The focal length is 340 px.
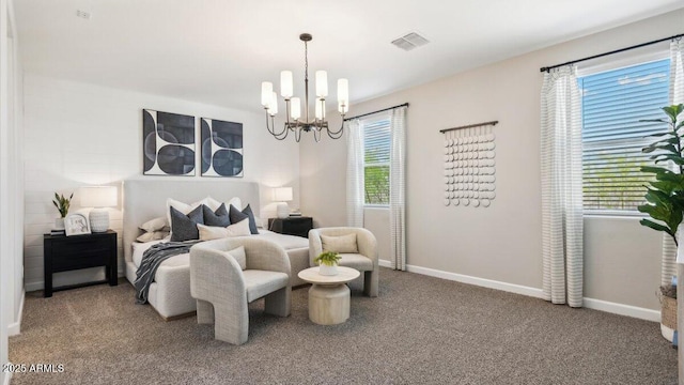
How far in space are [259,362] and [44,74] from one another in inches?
173

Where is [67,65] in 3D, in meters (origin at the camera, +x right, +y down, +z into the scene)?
(-3.11, -1.44, 3.90)

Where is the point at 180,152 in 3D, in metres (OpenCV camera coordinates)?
(-2.47, -0.61, 5.24)

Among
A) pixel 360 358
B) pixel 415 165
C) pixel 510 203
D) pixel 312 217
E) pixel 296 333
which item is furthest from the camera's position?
pixel 312 217

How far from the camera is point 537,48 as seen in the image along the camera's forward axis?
3.61m

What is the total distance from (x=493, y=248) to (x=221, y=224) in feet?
11.2

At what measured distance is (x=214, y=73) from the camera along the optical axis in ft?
13.7

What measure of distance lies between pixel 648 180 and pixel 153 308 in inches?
188

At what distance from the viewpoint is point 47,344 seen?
262cm

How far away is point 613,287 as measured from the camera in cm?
319

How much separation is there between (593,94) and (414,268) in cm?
291

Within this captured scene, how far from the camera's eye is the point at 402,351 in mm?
2473

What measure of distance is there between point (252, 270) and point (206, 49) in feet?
7.47

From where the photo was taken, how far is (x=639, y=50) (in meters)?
3.04

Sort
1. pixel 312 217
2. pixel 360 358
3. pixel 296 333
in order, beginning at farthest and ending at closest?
pixel 312 217 → pixel 296 333 → pixel 360 358

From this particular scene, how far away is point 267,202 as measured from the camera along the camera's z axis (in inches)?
248

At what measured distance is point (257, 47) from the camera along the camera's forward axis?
3.46 m

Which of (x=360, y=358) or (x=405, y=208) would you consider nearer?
(x=360, y=358)

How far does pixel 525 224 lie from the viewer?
12.3 feet

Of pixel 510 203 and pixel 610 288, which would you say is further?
pixel 510 203

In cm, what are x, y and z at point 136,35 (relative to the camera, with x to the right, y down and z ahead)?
(-191, -145, 318)

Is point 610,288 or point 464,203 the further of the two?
point 464,203

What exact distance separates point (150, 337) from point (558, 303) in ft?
12.3
